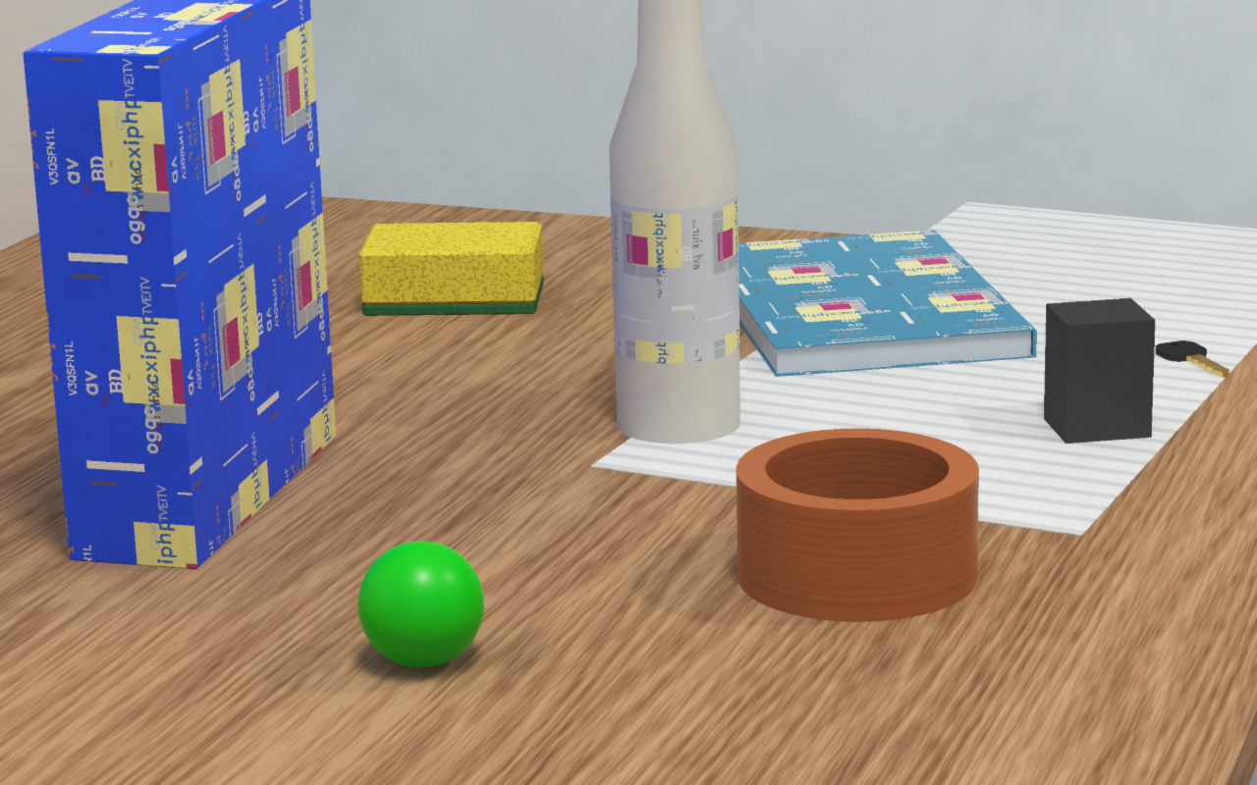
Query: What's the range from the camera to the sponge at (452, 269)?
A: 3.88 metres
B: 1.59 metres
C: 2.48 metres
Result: B
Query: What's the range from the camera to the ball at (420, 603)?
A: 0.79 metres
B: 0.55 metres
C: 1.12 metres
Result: C
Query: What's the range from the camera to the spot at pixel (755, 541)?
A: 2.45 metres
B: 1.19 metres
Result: B
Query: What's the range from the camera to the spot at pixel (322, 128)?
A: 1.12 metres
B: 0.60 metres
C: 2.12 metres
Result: C
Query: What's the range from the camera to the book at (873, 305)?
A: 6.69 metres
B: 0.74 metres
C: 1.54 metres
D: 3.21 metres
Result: C
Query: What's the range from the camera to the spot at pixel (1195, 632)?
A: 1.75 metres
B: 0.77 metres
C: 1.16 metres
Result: C
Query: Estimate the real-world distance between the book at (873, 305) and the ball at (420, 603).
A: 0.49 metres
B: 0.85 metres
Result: A
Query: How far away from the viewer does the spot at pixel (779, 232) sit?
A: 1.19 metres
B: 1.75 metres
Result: B
